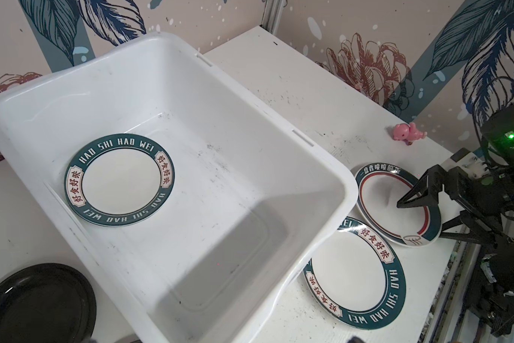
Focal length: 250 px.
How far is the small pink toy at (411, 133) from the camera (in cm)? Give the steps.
Real size ≈ 6.7 cm
Endpoints: (394, 127), (422, 138)
Size in pixels = √((422 − 394)² + (138 − 127)²) = 30 px
Distance from the camera = focal length × real size ÷ size in pixels = 250 × 6.7 ÷ 30 = 55.8 cm
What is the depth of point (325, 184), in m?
0.361
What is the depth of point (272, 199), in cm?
46.4
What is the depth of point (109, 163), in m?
0.456
